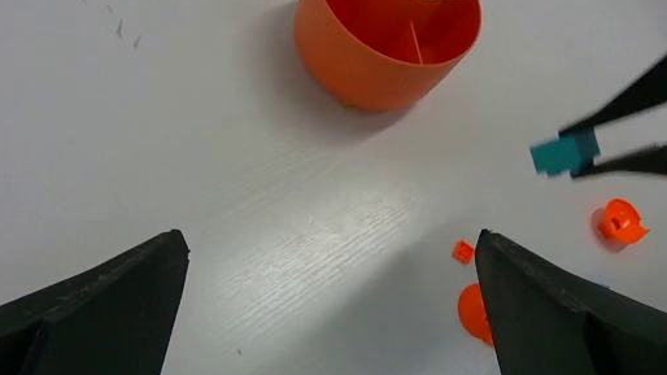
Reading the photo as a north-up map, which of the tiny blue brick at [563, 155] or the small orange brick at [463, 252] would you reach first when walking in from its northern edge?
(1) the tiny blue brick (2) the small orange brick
(1)
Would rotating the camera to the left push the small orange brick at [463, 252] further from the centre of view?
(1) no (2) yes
(2)
